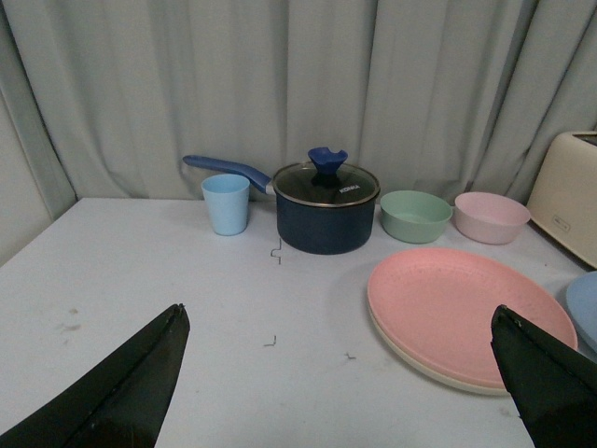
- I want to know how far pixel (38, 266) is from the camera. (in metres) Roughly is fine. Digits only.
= 0.54
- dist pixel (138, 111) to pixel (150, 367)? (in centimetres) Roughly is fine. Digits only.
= 60
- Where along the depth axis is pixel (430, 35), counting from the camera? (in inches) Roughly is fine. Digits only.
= 21
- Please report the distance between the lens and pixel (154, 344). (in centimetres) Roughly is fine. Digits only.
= 8
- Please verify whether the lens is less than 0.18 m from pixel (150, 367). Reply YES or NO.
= YES
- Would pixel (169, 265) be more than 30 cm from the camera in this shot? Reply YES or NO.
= YES
